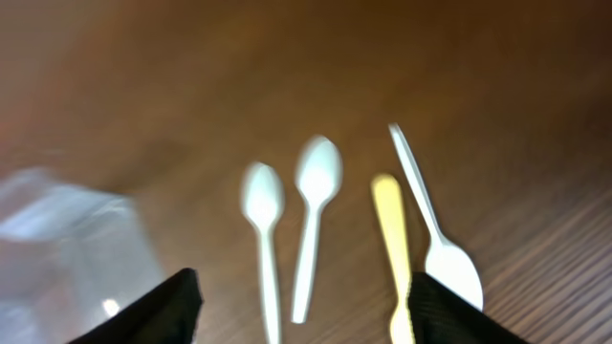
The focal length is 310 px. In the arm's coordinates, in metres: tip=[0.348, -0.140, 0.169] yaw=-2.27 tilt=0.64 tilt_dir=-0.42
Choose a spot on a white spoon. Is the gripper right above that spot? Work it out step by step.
White spoon: pixel (319, 167)
Going straight down, the gripper lands at: (346, 248)
Gap right in the image ≈ -0.023 m
Gap up in the image ≈ 0.071 m
Image right, in the arm's axes = (cos(yaw), sin(yaw)) = (cos(-2.27), sin(-2.27)) = (-0.644, -0.765)
Image up, in the arm's axes = (-sin(yaw), cos(yaw)) = (0.765, -0.644)
Move = gap right × image right + gap up × image up = -0.023 × (-0.644, -0.765) + 0.071 × (0.765, -0.644) = (0.069, -0.028) m
Goal = tip + move = (0.348, -0.140) + (0.069, -0.028) = (0.417, -0.168) m
Distance to move = √(0.069² + (-0.028)²) = 0.074 m
Lined up (within 0.02 m)? 0.074 ≥ 0.02, so no
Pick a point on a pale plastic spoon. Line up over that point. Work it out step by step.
Pale plastic spoon: pixel (449, 266)
Going straight down, the gripper lands at: (346, 248)
Gap right in the image ≈ 0.081 m
Gap up in the image ≈ -0.012 m
Image right, in the arm's axes = (cos(yaw), sin(yaw)) = (cos(-2.27), sin(-2.27)) = (-0.644, -0.765)
Image up, in the arm's axes = (-sin(yaw), cos(yaw)) = (0.765, -0.644)
Move = gap right × image right + gap up × image up = 0.081 × (-0.644, -0.765) + (-0.012) × (0.765, -0.644) = (-0.061, -0.054) m
Goal = tip + move = (0.348, -0.140) + (-0.061, -0.054) = (0.287, -0.194) m
Distance to move = √((-0.061)² + (-0.054)²) = 0.081 m
Lined up before moving (within 0.02 m)? 0.081 ≥ 0.02, so no
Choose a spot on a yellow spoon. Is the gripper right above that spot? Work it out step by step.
Yellow spoon: pixel (385, 186)
Going straight down, the gripper lands at: (346, 248)
Gap right in the image ≈ 0.034 m
Gap up in the image ≈ 0.052 m
Image right, in the arm's axes = (cos(yaw), sin(yaw)) = (cos(-2.27), sin(-2.27)) = (-0.644, -0.765)
Image up, in the arm's axes = (-sin(yaw), cos(yaw)) = (0.765, -0.644)
Move = gap right × image right + gap up × image up = 0.034 × (-0.644, -0.765) + 0.052 × (0.765, -0.644) = (0.018, -0.059) m
Goal = tip + move = (0.348, -0.140) + (0.018, -0.059) = (0.366, -0.199) m
Distance to move = √(0.018² + (-0.059)²) = 0.062 m
Lined up (within 0.02 m)? 0.062 ≥ 0.02, so no
